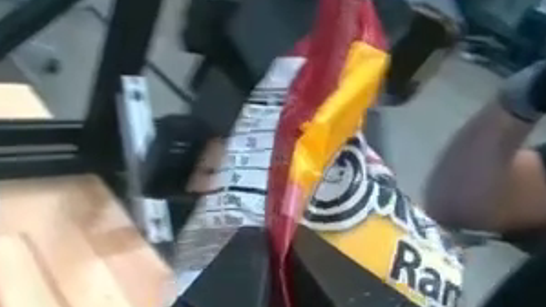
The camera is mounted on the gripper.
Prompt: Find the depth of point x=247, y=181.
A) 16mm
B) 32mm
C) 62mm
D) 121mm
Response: D

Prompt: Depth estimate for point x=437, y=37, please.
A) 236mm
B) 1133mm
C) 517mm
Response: A

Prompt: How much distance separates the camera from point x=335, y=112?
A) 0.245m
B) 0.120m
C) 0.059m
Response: B

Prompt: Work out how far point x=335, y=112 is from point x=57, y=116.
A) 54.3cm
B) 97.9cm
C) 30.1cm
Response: A

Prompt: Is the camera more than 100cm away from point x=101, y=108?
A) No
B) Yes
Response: A

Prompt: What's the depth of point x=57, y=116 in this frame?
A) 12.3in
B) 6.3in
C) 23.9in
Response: C

